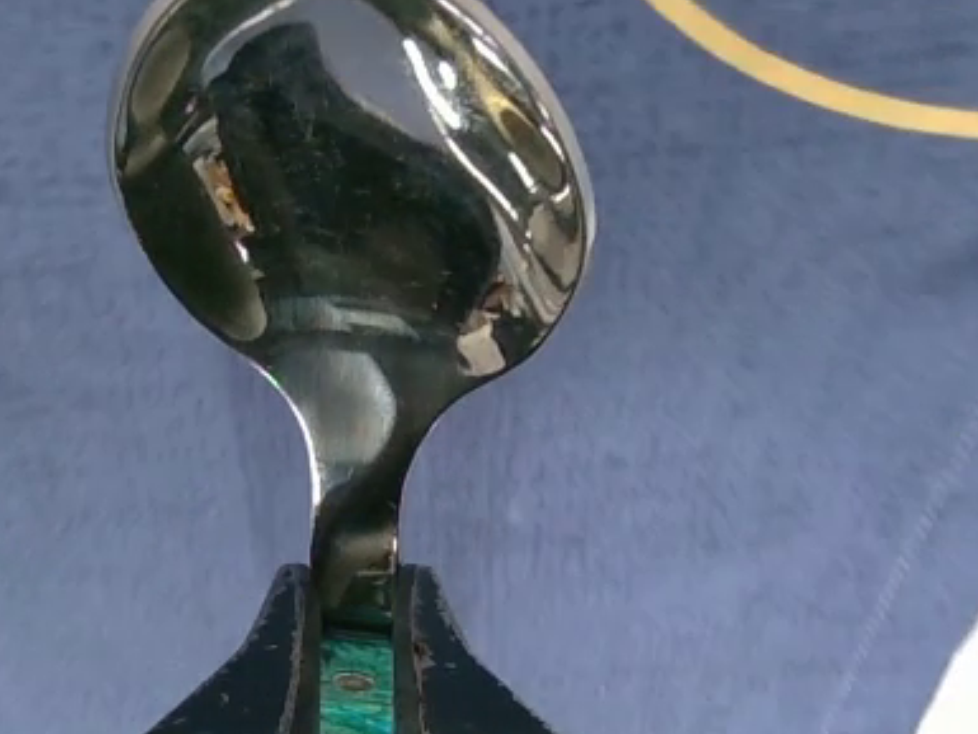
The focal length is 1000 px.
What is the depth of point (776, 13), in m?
0.128
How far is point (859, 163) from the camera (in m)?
0.141
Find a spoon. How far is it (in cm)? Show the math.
Location: (354, 176)
Edge pixels: (211, 330), (577, 153)
Apparent size = sqrt((577 - 211)**2 + (330 - 153)**2) = 407 px
Physical size ~ 4.5 cm
Depth = focal length * physical size / apparent size = 1000 * 4.5 / 407 = 11.1 cm
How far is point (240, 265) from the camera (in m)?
0.110
